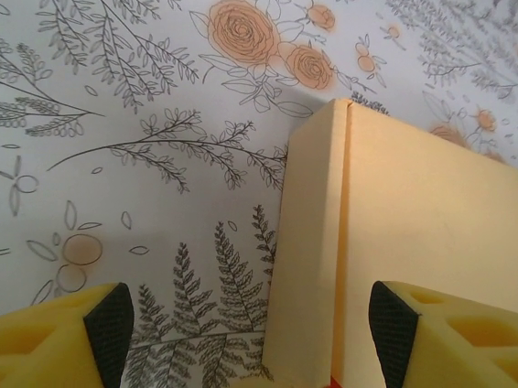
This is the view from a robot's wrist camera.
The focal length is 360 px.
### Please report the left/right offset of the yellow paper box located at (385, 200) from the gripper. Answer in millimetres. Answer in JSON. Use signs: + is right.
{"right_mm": 52}

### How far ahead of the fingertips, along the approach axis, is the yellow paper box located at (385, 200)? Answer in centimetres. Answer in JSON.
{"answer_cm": 4.6}

